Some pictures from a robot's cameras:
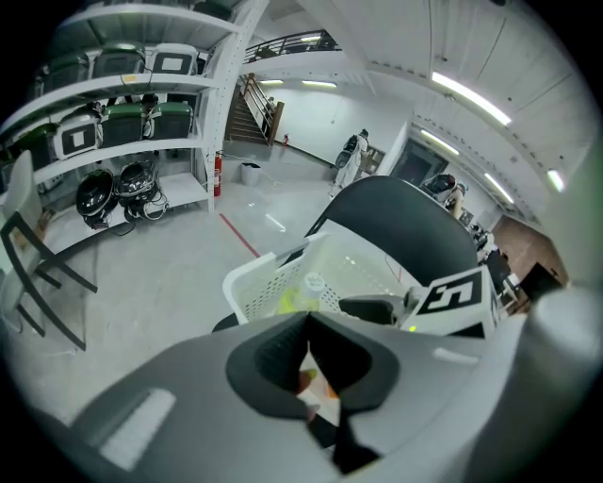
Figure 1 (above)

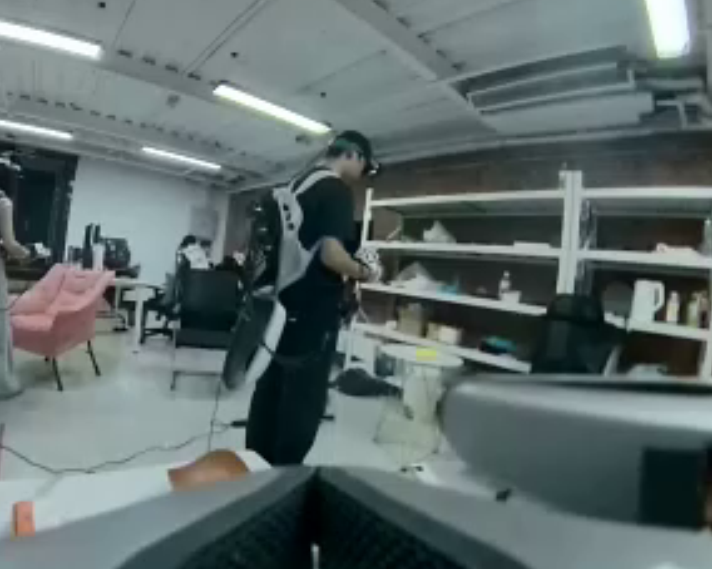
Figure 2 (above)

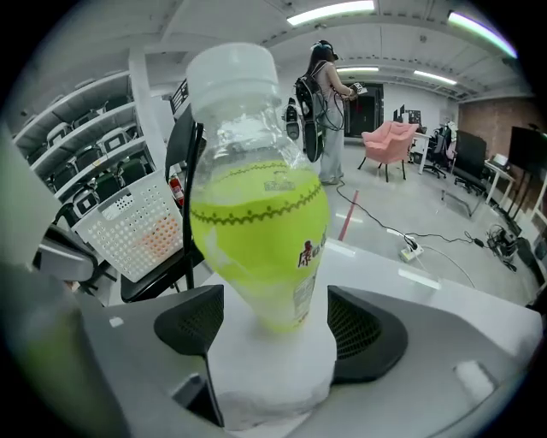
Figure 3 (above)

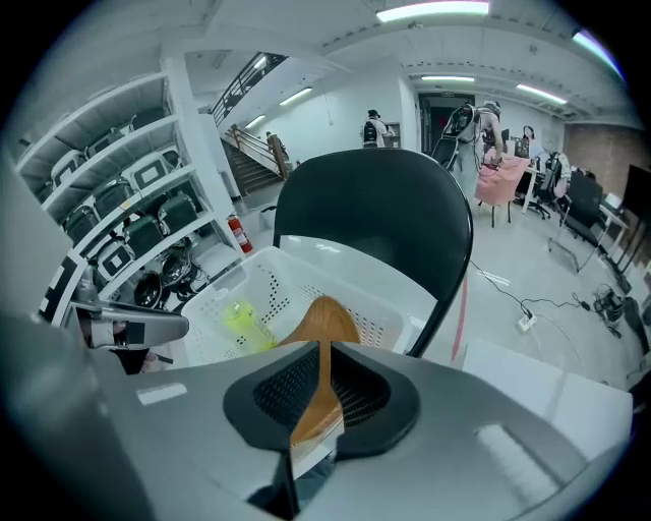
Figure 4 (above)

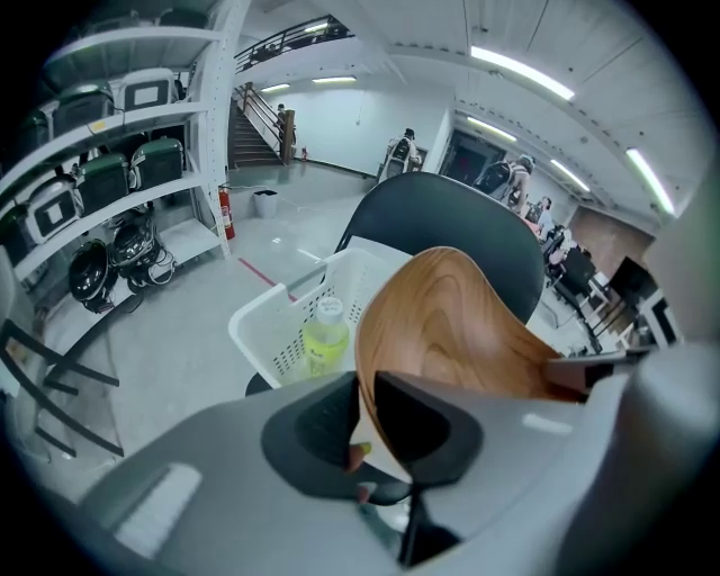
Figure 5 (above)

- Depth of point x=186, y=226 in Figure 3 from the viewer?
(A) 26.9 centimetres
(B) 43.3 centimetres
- A
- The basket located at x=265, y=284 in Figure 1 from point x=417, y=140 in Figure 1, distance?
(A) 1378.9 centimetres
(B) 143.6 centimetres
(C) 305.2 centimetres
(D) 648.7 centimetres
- D
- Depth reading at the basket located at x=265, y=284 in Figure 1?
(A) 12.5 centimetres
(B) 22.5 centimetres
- B
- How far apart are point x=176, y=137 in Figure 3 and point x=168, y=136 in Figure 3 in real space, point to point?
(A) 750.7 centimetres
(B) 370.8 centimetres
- B
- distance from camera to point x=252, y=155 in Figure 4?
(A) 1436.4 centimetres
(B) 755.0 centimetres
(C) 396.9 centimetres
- C
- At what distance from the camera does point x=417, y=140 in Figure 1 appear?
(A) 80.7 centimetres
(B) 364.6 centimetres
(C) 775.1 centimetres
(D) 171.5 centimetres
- B
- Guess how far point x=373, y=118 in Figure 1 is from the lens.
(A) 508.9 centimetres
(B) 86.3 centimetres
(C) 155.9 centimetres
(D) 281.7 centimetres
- D
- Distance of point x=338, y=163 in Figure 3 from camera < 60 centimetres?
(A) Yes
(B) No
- B
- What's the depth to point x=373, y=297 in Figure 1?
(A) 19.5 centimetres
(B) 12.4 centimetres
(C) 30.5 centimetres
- A
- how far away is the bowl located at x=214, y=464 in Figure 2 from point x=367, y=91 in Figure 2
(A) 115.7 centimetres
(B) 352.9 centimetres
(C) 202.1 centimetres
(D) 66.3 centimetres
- B
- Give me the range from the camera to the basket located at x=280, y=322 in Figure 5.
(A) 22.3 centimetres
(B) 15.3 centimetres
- A
